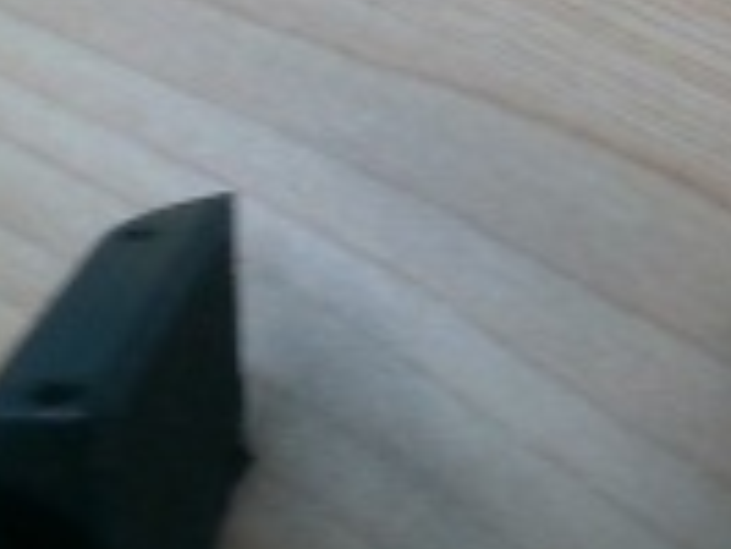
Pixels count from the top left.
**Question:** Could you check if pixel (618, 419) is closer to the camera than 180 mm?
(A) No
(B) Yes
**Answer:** B

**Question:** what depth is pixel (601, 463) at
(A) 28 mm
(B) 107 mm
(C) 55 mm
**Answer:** B

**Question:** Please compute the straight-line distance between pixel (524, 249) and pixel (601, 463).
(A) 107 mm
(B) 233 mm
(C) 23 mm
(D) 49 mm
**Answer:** C

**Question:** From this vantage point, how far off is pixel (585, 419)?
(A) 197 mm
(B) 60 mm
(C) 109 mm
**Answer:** C

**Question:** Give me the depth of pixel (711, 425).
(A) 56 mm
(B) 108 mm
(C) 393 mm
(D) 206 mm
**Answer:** B

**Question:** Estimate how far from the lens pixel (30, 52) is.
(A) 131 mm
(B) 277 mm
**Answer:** A

